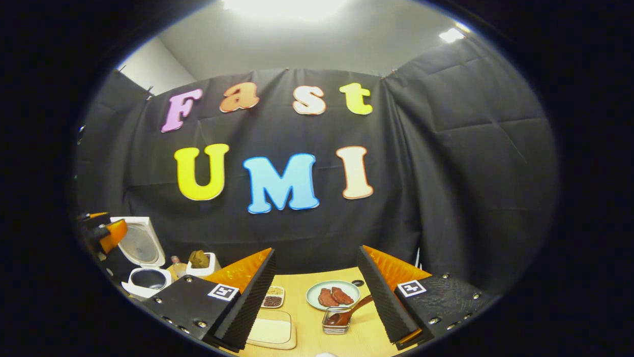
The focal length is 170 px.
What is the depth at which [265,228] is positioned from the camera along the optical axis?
73.3 centimetres

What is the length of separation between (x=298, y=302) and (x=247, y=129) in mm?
900

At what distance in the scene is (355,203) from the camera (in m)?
0.825

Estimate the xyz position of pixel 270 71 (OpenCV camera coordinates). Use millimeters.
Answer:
(-295, -787, 816)

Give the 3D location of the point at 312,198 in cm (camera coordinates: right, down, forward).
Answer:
(-2.0, 10.8, 79.4)

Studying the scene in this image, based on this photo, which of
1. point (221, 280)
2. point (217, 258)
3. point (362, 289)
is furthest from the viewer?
point (217, 258)

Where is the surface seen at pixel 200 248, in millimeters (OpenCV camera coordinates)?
(-613, 415, 627)

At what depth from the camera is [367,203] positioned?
0.834 m

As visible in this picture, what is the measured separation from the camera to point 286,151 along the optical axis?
790mm

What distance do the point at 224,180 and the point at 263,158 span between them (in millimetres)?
229

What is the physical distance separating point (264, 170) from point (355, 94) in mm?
799

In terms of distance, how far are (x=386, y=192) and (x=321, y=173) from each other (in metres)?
0.384

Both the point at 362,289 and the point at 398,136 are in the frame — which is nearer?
the point at 362,289

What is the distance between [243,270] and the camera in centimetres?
8.8

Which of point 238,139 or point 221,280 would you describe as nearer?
point 221,280

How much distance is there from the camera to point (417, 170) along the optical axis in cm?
76.8

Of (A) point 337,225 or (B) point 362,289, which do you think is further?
(A) point 337,225

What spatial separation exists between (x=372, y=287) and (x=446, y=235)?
2.619 ft

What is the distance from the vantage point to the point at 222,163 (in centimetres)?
70.1

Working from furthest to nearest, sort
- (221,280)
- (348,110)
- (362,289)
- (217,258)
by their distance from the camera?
(348,110) → (217,258) → (362,289) → (221,280)

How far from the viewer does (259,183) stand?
0.745 m

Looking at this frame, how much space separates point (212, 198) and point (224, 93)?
2.228 feet

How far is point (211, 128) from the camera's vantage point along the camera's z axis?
0.692 meters
